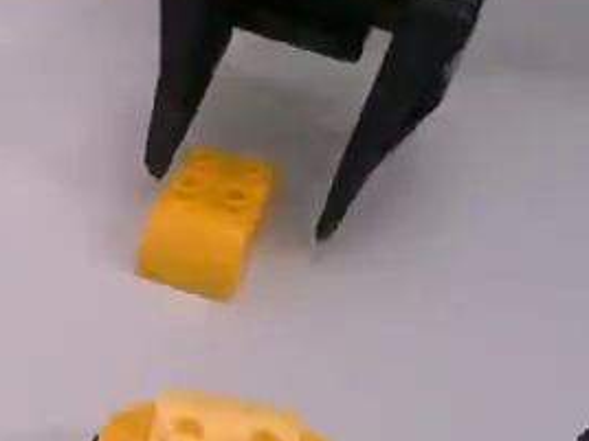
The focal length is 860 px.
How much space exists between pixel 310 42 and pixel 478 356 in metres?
0.123

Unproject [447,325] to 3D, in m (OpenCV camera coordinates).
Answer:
(0.046, 0.032, 0.276)

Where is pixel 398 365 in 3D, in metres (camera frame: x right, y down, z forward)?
(0.029, 0.042, 0.261)

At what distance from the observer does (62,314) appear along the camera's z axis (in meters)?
0.255

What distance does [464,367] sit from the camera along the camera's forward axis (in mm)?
265

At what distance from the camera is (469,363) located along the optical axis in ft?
0.875

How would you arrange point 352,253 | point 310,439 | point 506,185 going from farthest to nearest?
1. point 506,185
2. point 352,253
3. point 310,439

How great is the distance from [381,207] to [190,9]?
3.95 inches

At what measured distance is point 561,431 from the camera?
0.829 feet

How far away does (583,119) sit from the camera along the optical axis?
1.249 feet

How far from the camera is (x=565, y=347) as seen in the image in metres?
0.278

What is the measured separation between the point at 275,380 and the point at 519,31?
0.845ft

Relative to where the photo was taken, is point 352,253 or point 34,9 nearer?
point 352,253

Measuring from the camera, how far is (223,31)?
0.992 ft

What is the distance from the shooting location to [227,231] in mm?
265

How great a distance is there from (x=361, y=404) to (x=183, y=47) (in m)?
0.122

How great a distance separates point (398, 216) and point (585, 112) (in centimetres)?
12.0

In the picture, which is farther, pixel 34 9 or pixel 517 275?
pixel 34 9

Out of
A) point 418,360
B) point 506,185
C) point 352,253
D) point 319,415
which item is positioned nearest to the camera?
point 319,415

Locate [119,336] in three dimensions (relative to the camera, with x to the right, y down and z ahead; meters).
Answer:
(-0.052, 0.035, 0.252)

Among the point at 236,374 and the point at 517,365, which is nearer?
the point at 236,374

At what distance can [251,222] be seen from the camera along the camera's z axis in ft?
0.878

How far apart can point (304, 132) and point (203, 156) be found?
0.067m
